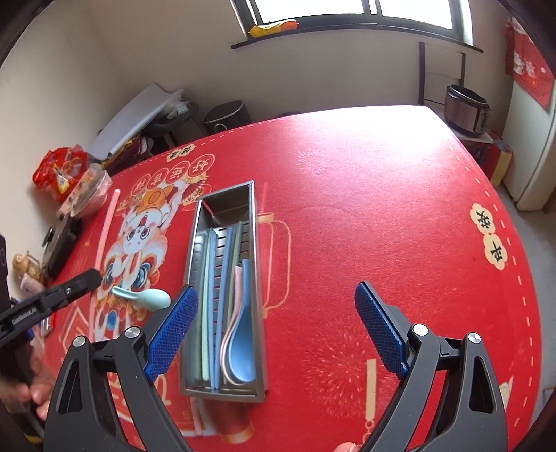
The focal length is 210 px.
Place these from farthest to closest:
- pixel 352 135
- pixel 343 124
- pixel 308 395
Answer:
pixel 343 124, pixel 352 135, pixel 308 395

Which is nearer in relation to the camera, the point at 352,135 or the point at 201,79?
the point at 352,135

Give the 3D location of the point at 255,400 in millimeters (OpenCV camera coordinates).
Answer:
(-16, 153, 149)

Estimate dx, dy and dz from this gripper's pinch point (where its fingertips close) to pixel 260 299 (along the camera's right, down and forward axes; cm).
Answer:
(-1.5, 3.4, 8.5)

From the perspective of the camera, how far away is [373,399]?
15.0 centimetres

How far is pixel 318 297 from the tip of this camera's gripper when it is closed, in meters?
0.121

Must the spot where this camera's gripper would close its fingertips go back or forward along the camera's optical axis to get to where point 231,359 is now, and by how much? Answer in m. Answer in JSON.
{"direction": "forward", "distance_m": 0.055}

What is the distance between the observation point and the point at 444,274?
0.197 metres

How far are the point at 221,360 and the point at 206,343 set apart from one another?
0.161ft

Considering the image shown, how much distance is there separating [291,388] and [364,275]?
15.1cm

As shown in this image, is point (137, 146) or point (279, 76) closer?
point (137, 146)

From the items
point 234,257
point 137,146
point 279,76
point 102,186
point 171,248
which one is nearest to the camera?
point 234,257

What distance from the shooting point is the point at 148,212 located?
0.426 metres

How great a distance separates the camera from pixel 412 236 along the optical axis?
23.8cm

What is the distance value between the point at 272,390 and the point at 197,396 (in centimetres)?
8.0

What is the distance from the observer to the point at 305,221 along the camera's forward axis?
297 mm

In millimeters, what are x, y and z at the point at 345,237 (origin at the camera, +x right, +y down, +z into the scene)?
(92, 9, 266)

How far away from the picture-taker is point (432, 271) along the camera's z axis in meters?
0.205

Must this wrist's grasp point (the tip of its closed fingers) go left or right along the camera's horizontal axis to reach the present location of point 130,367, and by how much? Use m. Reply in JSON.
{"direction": "left", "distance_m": 0.052}

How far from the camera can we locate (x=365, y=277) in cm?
23.0

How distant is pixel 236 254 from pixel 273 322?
0.107 metres

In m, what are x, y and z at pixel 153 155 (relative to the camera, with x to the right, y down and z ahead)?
(-0.639, -0.401, 0.955)

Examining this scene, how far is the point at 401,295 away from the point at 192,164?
496 millimetres

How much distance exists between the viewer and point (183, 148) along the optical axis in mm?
554

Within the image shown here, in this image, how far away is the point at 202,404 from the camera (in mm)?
185

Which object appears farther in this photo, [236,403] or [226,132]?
[226,132]

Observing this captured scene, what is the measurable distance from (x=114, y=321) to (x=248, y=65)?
1.223m
